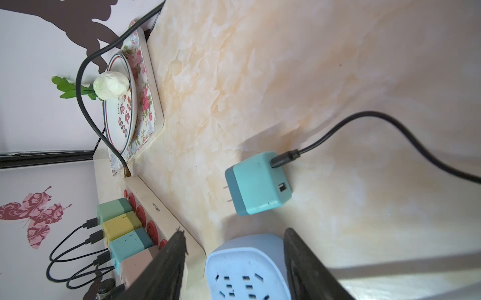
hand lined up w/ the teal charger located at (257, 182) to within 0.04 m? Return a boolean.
true
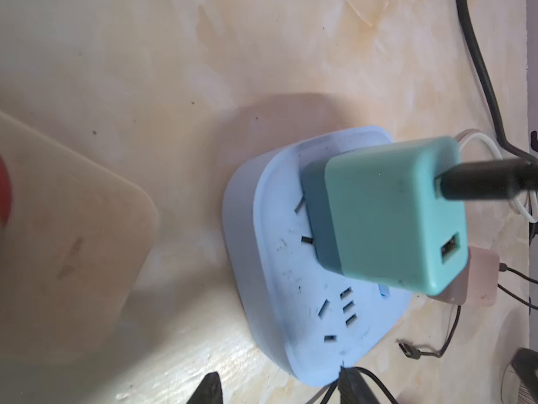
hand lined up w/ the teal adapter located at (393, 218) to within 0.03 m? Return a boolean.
false
